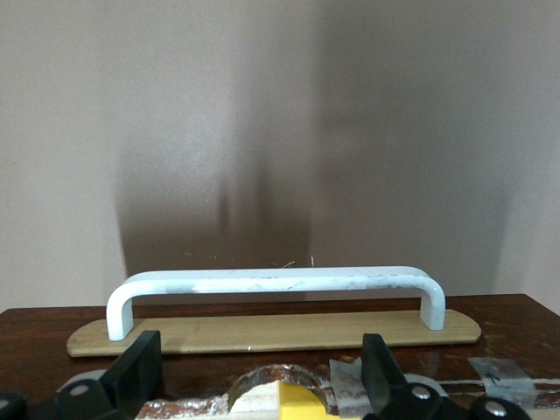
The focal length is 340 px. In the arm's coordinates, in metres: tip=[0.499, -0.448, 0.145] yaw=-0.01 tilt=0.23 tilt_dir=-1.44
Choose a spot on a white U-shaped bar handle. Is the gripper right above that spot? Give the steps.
White U-shaped bar handle: at (255, 280)
Spot straight below the gripper: (261, 341)
Error right in the picture ≈ -0.001 m
Error up in the picture ≈ 0.032 m
Picture right, in the arm's axes = (cos(yaw), sin(yaw)) = (cos(-0.01), sin(-0.01)) = (1.000, -0.010)
Picture up, in the arm's axes = (-sin(yaw), cos(yaw)) = (0.010, 1.000)
Move = error right * picture right + error up * picture up = -0.001 * (1.000, -0.010) + 0.032 * (0.010, 1.000) = (-0.001, 0.032) m
Target = tip + move = (0.499, -0.448) + (-0.001, 0.032) = (0.498, -0.416) m
Distance to move = sqrt((-0.001)^2 + 0.032^2) = 0.032 m
Lined up (within 0.02 m)? 0.032 >= 0.02, so no
